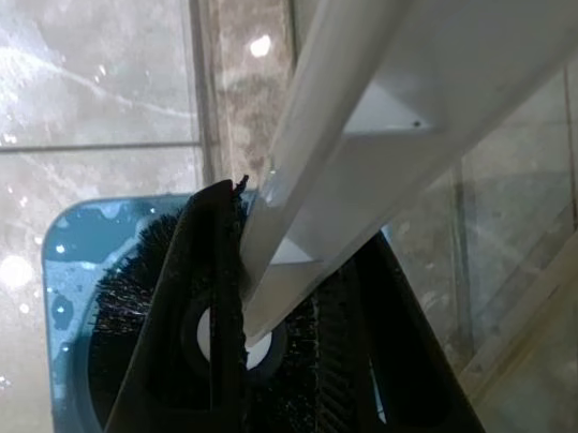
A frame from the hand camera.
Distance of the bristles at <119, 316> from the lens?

Roughly 18.4 centimeters from the viewpoint.

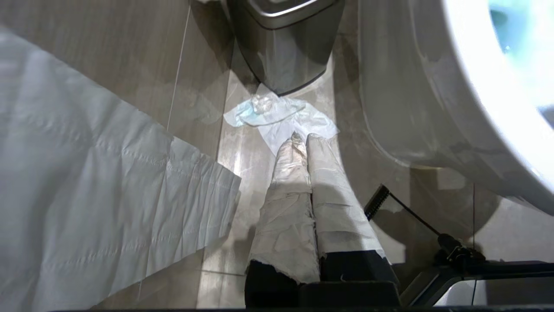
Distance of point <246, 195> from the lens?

Roughly 66.7 centimeters from the viewpoint.

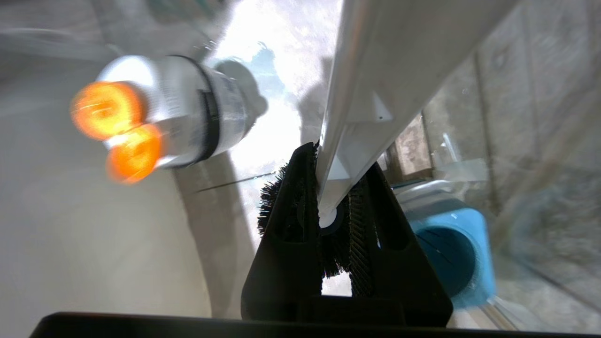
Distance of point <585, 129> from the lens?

Roughly 42.1 centimeters from the viewpoint.

